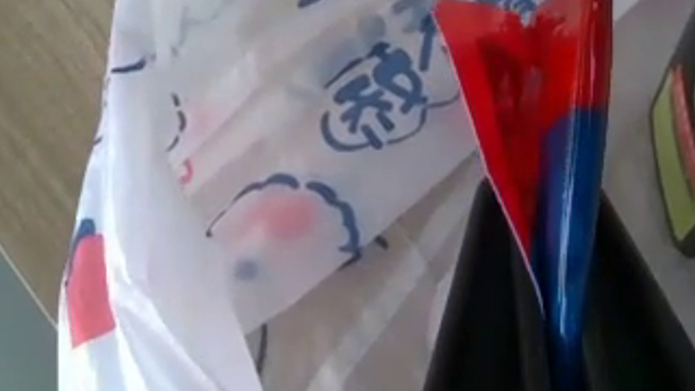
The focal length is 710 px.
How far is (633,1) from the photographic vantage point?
233mm

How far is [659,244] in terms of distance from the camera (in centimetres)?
22.7

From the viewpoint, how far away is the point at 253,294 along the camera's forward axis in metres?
0.227

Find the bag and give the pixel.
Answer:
(281,209)

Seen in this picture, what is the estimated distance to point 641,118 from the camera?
9.31 inches
